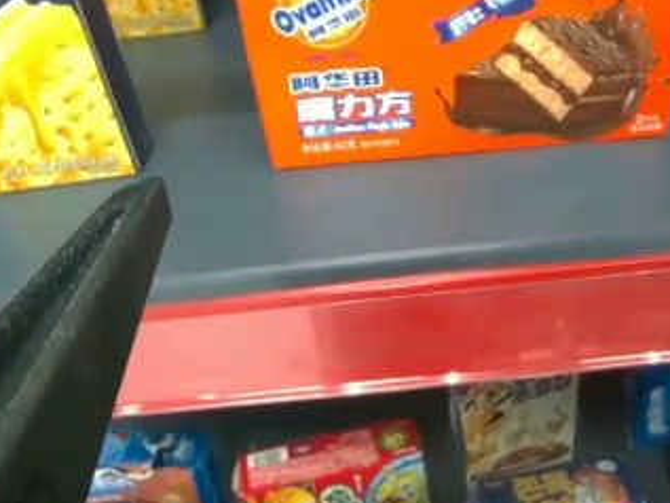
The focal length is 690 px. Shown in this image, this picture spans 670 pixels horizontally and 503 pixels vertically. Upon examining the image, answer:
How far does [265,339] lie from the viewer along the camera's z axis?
246mm

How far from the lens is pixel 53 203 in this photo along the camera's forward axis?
30.4cm

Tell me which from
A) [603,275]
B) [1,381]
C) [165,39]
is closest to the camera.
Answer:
[1,381]

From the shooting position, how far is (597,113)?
0.925 ft

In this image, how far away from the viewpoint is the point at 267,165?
1.000ft

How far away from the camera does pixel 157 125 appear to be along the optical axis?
348mm

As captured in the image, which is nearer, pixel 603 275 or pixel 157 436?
pixel 603 275

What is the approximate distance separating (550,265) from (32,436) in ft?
0.63

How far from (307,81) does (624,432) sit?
0.44 metres

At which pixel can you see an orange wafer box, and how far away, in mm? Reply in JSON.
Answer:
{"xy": [474, 11], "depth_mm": 256}

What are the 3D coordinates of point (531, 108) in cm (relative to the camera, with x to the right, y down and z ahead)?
(8.1, -5.8, 28.0)

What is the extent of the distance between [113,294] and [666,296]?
7.84 inches

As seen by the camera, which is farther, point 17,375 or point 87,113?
point 87,113

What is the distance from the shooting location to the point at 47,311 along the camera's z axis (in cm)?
9.3

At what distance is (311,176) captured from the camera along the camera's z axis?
0.29 m

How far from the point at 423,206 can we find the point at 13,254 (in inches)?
6.27

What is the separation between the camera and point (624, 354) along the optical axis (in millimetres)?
242

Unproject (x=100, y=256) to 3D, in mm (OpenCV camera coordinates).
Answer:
(-33, 1, 101)
